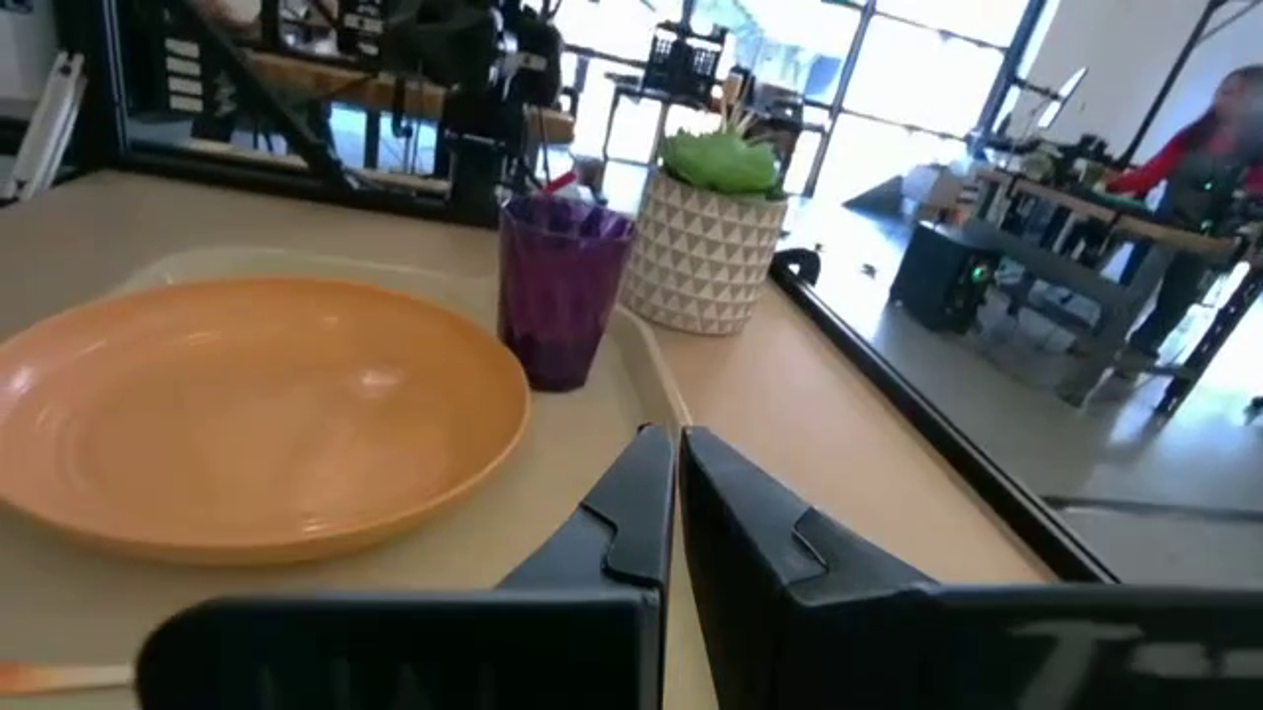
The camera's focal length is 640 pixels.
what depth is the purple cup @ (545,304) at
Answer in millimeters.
approx. 413 mm
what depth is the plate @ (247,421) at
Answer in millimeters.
approx. 353 mm
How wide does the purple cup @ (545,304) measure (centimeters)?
approx. 7.5 cm
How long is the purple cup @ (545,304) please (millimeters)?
approx. 135 mm
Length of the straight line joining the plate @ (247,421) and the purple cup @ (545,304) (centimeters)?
approx. 18.2 cm
